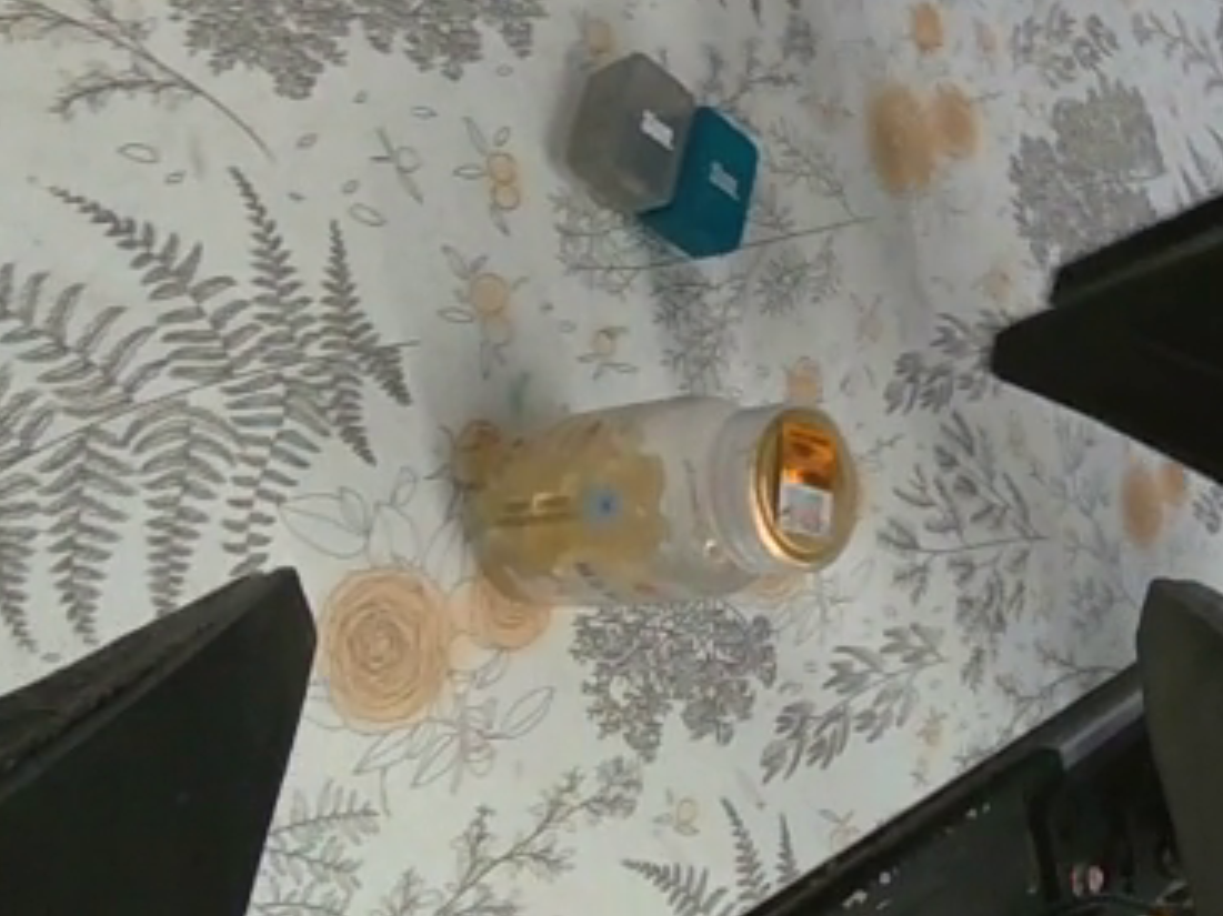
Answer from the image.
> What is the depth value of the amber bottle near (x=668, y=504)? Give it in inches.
Around 13 in
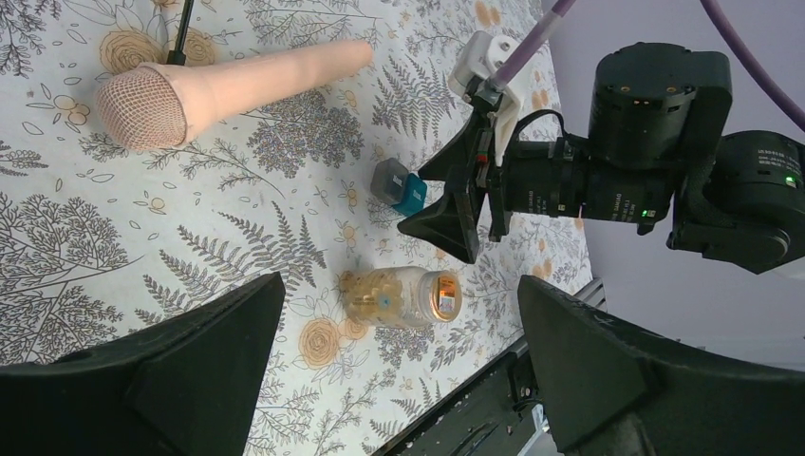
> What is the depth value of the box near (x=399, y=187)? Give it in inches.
Around 16 in
